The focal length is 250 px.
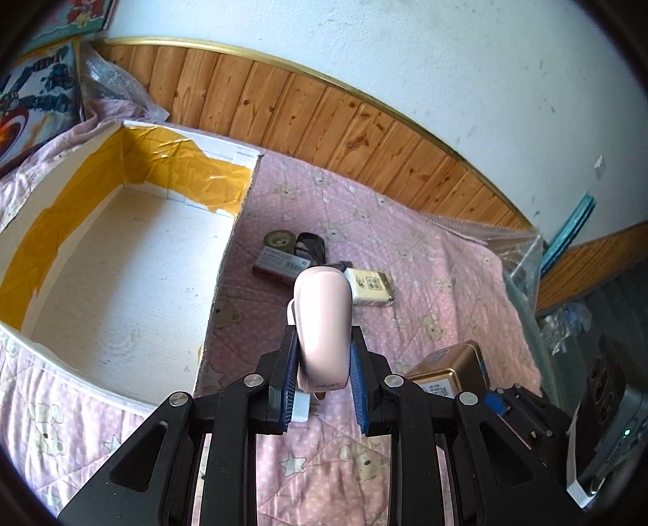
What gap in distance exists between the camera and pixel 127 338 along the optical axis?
0.190 m

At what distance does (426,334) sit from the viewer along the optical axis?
1.315ft

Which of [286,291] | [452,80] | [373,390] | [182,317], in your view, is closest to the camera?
[373,390]

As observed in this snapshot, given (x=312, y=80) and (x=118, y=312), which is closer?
(x=118, y=312)

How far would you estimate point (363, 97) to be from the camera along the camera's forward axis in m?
0.490

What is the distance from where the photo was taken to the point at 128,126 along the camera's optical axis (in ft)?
0.728

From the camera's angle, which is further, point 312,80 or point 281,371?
point 312,80

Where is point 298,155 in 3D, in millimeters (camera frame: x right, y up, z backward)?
(-57, 293, -605)

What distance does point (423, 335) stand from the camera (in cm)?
39.6

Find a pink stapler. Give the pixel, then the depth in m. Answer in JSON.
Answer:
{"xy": [322, 324], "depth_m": 0.104}

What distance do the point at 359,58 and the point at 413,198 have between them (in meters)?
0.444

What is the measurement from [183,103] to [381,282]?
0.623 metres

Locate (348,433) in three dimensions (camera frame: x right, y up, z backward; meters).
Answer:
(0.031, -0.185, -0.234)

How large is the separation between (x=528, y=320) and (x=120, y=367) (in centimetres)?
117.9

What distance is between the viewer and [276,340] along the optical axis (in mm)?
277

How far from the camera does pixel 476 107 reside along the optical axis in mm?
480

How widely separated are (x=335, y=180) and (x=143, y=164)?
0.459 metres

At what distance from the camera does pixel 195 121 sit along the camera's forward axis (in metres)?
0.498

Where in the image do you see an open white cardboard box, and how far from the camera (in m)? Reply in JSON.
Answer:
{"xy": [133, 283], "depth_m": 0.227}
